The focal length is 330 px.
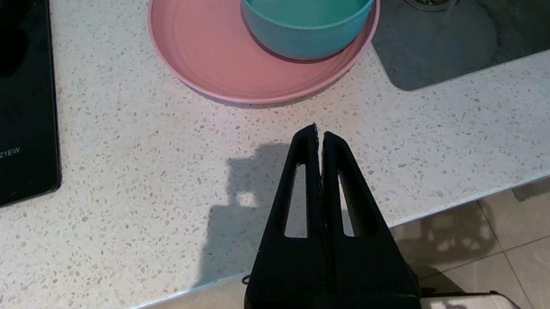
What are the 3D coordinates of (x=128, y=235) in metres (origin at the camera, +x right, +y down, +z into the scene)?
(-0.116, 0.065, 0.266)

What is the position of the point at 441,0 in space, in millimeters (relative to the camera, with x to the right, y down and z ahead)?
(160, -147, 311)

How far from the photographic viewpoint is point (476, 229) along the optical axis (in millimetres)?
1037

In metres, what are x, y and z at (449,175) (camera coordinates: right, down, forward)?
(0.137, 0.017, 0.254)

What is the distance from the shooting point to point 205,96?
0.978 feet

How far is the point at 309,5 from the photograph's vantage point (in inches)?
11.84

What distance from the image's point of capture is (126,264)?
0.259m

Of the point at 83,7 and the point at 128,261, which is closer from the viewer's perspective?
the point at 128,261

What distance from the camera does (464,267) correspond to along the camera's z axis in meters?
1.019

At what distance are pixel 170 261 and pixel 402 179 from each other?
0.624ft

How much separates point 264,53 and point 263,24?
0.161 feet

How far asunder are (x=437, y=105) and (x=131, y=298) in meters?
0.285

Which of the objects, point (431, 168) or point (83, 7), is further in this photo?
point (83, 7)

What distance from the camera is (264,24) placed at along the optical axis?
251 millimetres

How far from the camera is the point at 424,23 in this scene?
0.996ft

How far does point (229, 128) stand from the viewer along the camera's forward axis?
287mm

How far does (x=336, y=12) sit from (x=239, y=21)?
0.090 m

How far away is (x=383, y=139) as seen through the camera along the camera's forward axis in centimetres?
26.8

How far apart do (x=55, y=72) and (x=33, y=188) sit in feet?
0.373

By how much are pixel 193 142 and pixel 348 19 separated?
15.8cm
